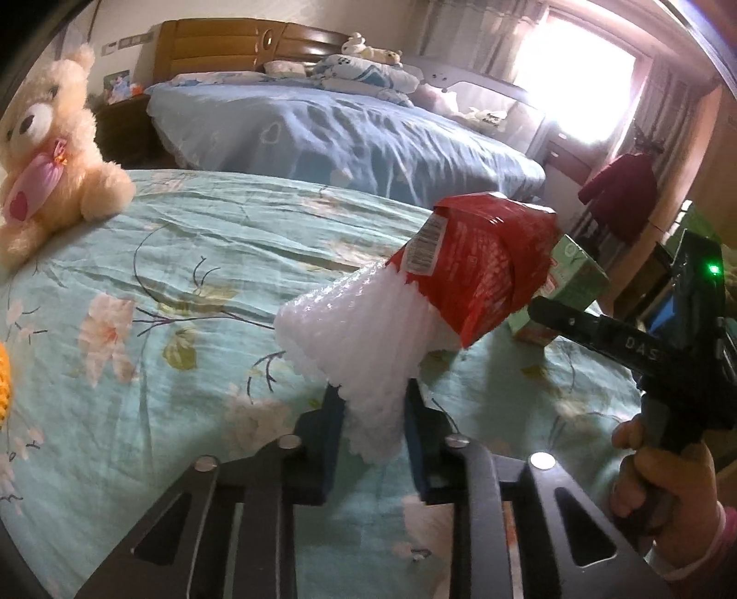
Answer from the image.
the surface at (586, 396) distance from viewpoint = 188 mm
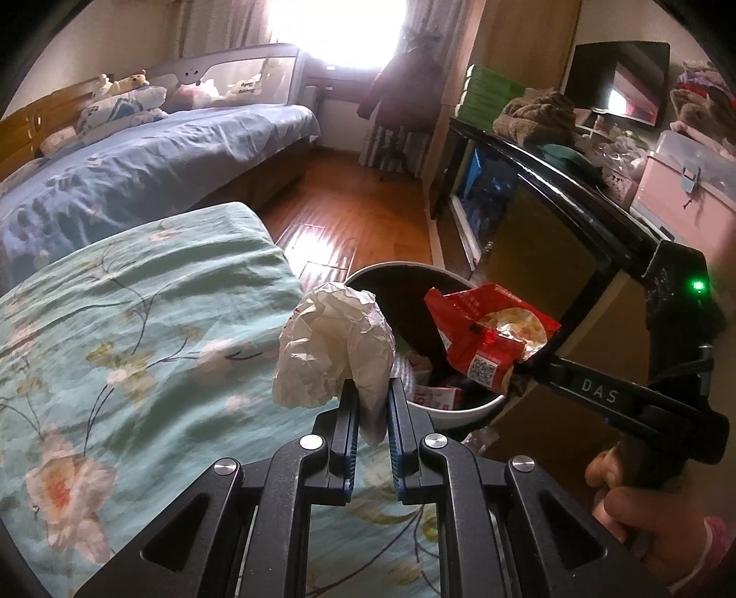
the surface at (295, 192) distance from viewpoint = 1523 mm
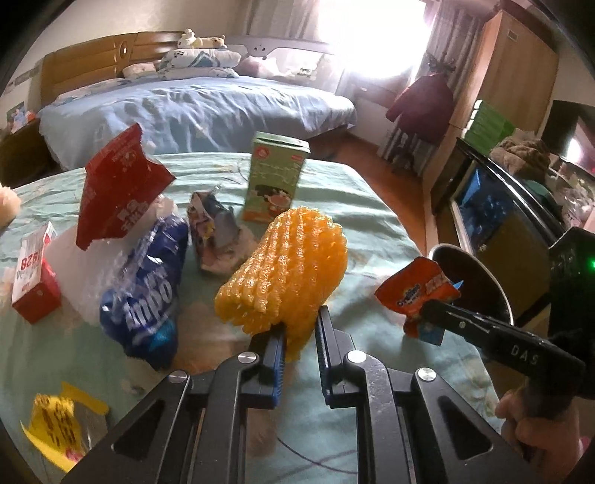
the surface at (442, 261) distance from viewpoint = 338 mm
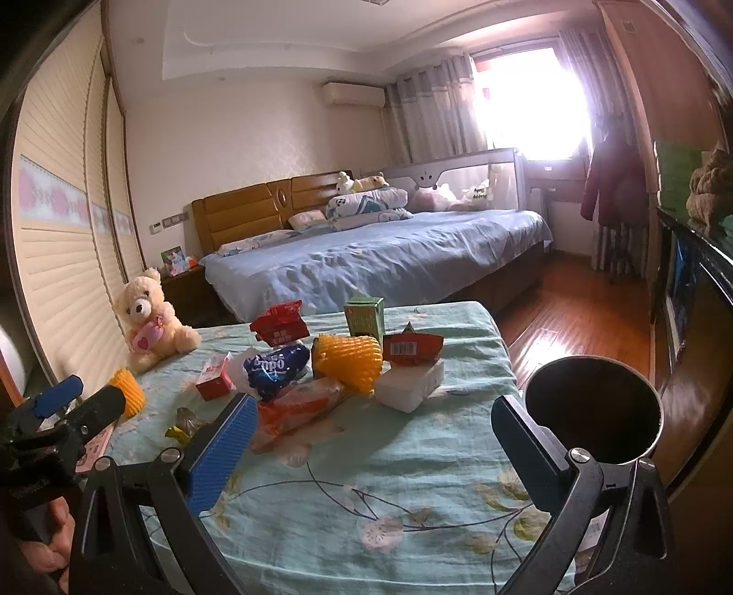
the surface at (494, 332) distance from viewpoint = 401 mm
